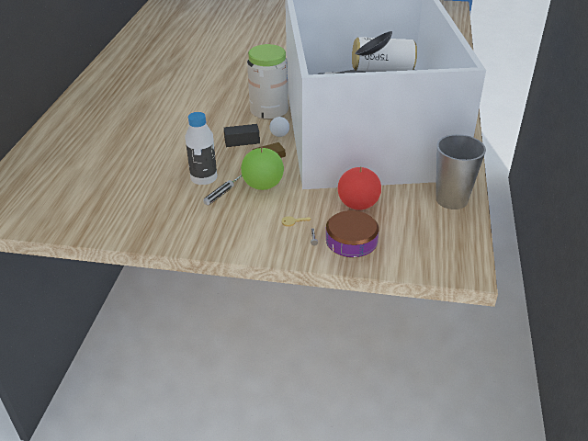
Input: Camera-to-box at (242, 135) range? Give it in millimetres. No need to be exact. Answer in JSON.
Output: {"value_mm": 1282}
Input: How far back from the lens is the jar at (267, 81)? Give it in millimetres. No need to be exact. Answer in JSON.
Output: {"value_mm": 1311}
Input: Camera distance of the bottle at (200, 150)? Give it in millimetres. No need to be exact. Answer in JSON.
Output: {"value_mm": 1149}
Input: Need depth of the surface at (120, 212) from the camera. Give it in millimetres. No need to be exact. Answer in JSON.
Output: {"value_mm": 1135}
Input: If you measured from the camera, would the surface at (442, 310) or the surface at (482, 151) be closer? Answer in JSON.
Output: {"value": "surface at (482, 151)"}
Input: I want the one farther from the camera, the surface at (55, 213) or the surface at (281, 27). Answer in JSON.
Output: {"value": "surface at (281, 27)"}
